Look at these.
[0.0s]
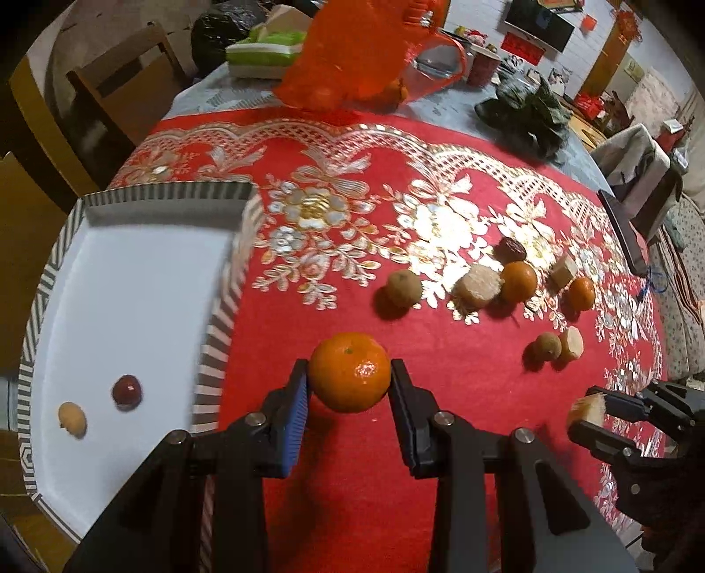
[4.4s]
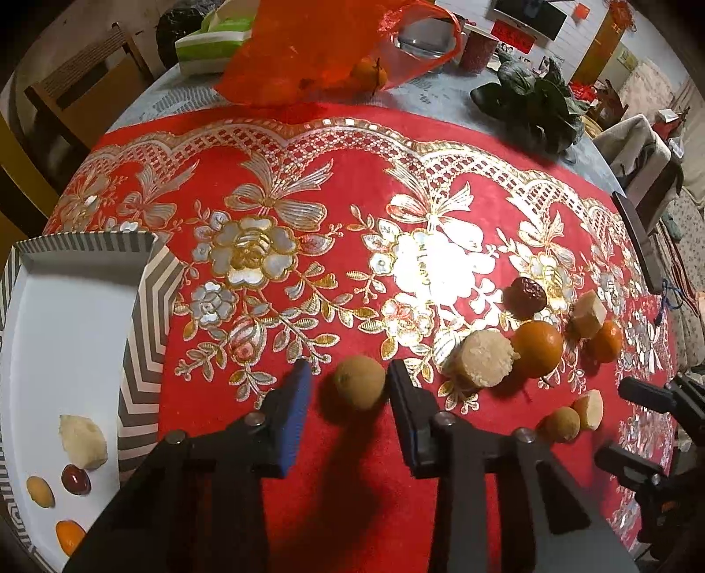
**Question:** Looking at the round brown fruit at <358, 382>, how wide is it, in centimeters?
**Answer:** 2.5

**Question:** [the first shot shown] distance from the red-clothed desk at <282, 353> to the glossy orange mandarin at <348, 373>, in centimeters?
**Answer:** 8.3

